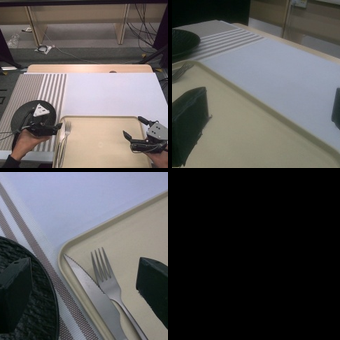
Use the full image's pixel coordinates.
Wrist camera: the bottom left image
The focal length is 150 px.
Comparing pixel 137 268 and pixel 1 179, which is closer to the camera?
pixel 137 268

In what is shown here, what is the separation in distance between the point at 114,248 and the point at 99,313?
9.2cm

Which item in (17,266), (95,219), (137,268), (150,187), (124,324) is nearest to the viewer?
(17,266)

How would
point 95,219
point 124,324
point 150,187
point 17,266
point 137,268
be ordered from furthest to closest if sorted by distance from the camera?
point 150,187 > point 95,219 > point 137,268 > point 124,324 > point 17,266

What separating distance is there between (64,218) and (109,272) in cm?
10.9

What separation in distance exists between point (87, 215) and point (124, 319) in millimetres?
160

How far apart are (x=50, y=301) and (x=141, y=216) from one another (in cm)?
19.8

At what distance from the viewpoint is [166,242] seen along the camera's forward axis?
0.238 m

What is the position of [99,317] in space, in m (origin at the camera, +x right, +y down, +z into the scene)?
(0.017, 0.071, 0.176)

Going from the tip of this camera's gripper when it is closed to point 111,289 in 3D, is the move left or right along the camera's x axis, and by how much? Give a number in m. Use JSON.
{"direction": "right", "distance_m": 0.033}

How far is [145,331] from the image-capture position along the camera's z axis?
0.176m

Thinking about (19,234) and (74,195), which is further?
(74,195)

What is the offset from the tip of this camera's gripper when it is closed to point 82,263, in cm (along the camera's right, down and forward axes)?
(-0.4, 0.2, 9.1)

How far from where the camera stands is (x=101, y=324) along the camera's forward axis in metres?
0.173

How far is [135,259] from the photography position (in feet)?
0.713

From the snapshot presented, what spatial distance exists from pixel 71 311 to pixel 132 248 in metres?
0.123

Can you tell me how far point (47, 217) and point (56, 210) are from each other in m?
0.021

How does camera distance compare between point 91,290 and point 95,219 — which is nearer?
point 91,290

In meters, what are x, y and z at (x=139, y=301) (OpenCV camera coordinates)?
(0.068, 0.055, 0.191)

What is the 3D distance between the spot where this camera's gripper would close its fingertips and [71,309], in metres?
0.083

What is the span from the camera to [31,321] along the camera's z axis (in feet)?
0.491

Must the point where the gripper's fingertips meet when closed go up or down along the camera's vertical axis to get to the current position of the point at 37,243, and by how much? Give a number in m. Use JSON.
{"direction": "up", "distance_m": 0.026}

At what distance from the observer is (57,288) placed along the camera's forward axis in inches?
7.26

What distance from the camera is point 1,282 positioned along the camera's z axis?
0.070 m

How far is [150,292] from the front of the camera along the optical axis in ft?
0.290

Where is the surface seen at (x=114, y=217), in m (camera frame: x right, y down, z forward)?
(0.046, -0.060, 0.238)

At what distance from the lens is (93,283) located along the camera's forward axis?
0.631ft
